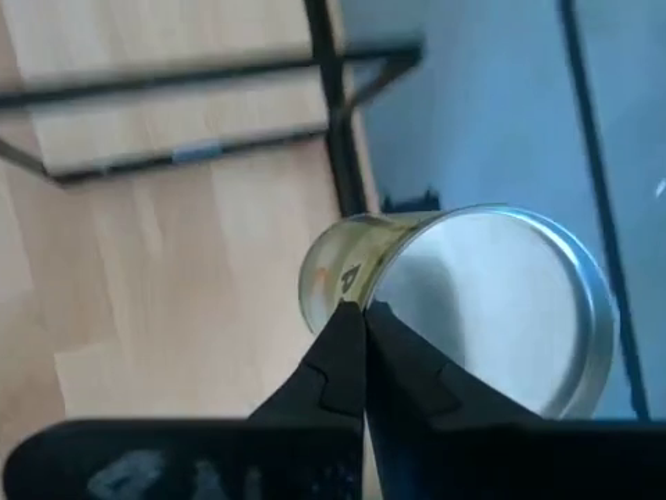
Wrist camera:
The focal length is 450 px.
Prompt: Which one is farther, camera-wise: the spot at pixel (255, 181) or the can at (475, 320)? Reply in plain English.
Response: The spot at pixel (255, 181) is deeper.

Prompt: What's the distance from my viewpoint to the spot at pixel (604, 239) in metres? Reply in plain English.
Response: The camera is 1.619 m from the spot at pixel (604, 239).

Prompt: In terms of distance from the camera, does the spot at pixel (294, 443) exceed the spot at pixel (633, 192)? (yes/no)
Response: no

